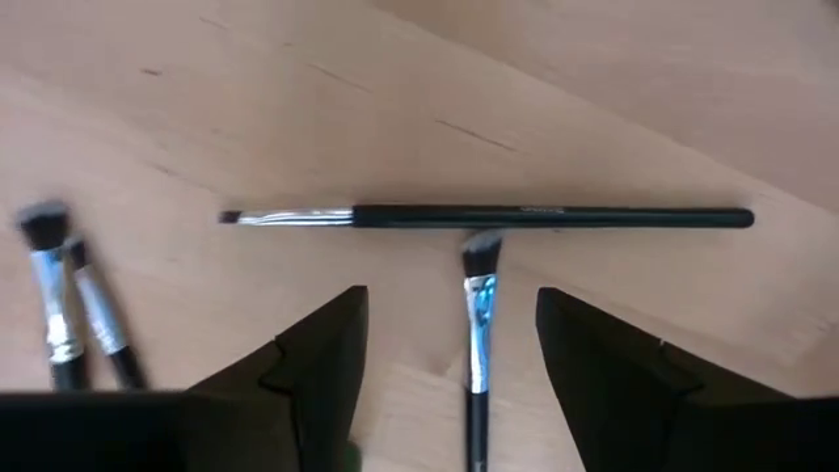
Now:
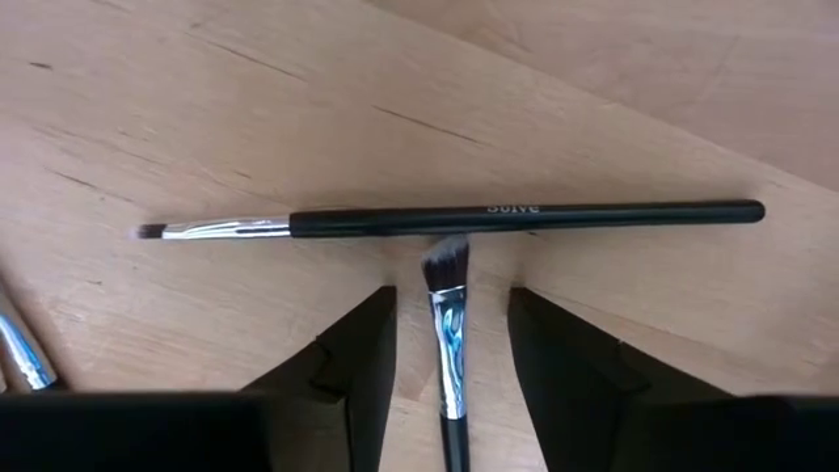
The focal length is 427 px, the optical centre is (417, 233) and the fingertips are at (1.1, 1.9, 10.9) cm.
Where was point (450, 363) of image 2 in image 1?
[478, 342]
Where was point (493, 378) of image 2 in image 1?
[514, 358]
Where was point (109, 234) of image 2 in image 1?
[189, 217]
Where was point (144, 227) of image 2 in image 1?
[223, 213]
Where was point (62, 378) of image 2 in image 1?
[132, 344]
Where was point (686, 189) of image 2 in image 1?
[689, 197]
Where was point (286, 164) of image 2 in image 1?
[351, 162]
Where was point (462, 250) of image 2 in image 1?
[496, 243]
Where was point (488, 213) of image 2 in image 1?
[521, 211]
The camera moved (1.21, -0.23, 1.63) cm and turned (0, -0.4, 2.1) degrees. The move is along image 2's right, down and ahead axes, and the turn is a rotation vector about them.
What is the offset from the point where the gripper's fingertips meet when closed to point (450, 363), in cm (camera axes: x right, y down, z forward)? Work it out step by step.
Match in image 1: (478, 342)
Lens distortion: small
Corrected for the turn = (478, 342) rotated by (0, 0.4, -2.1) degrees = (485, 340)
Parallax in x = 485 - 450 = 35 px
Pixels from centre = 485 - 417 = 68 px
Depth = (focal length * move right - pixels from centre * move ahead) / parallax = (427 * 1.21 - 68 * 1.63) / 35 = (516.67 - 110.84) / 35 = 405.83 / 35 = 11.6 cm
Right of the camera = (x - centre x) * depth / focal length = (450 - 417) * 11.6 / 427 = 0.9 cm
Down from the camera = (y - centre y) * depth / focal length = (363 - 233) * 11.6 / 427 = 3.5 cm
From the fingertips = (right, down, depth) - fingertips = (0.9, 3.5, 11.6) - (1.1, 1.9, 10.9) = (-0.2, 1.6, 0.7) cm
Between the fingers? no
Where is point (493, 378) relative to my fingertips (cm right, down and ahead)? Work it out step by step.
Match in image 1: (514, 358)
Lens distortion: small
Corrected for the turn = (514, 358) rotated by (0, 0.4, -2.1) degrees = (522, 355)
Parallax in x = 522 - 493 = 29 px
Pixels from centre = 522 - 417 = 105 px
Depth = (focal length * move right - pixels from centre * move ahead) / parallax = (427 * 1.21 - 105 * 1.63) / 29 = (516.67 - 171.15) / 29 = 345.52 / 29 = 11.9 cm
Right of the camera = (x - centre x) * depth / focal length = (493 - 417) * 11.9 / 427 = 2.1 cm
Down from the camera = (y - centre y) * depth / focal length = (378 - 233) * 11.9 / 427 = 4.0 cm
From the fingertips = (right, down, depth) - fingertips = (2.1, 4.0, 11.9) - (1.1, 1.9, 10.9) = (1.0, 2.1, 1.0) cm
Between the fingers? no
